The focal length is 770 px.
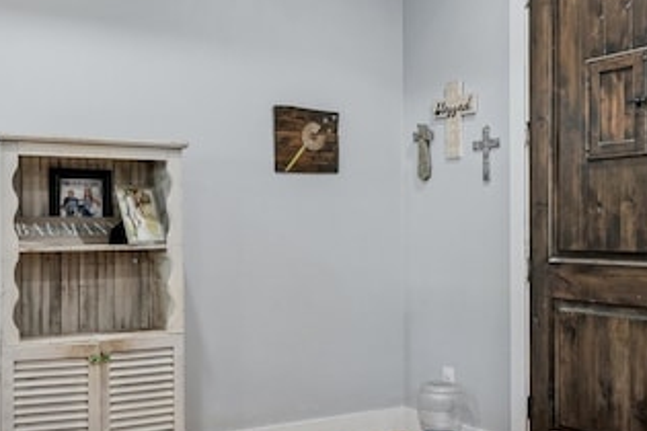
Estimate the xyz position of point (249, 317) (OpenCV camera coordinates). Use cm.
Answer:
(-37, 50, 381)

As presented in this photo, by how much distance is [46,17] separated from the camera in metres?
3.28

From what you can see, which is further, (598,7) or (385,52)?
(385,52)

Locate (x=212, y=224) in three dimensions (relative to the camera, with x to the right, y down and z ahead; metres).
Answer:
(-0.54, 0.05, 3.70)

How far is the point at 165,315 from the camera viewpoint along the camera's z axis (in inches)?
128

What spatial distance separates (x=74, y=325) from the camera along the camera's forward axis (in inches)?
127

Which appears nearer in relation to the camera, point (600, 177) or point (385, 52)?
point (600, 177)

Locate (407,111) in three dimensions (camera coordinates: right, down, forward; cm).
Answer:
(45, -57, 435)

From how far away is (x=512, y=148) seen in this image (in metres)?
3.69

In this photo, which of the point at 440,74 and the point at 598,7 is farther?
the point at 440,74

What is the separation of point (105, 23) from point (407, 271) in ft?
6.78

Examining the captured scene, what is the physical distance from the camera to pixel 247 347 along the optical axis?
12.4 ft

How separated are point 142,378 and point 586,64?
2239mm

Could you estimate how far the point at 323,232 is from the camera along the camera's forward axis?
406 cm

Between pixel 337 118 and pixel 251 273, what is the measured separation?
96 cm

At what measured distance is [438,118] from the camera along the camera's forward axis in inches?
163

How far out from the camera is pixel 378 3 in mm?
4313

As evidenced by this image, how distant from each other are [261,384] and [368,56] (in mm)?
1839

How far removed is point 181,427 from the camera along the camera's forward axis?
3148 millimetres

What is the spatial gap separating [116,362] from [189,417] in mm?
729

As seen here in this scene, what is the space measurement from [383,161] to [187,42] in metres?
1.26
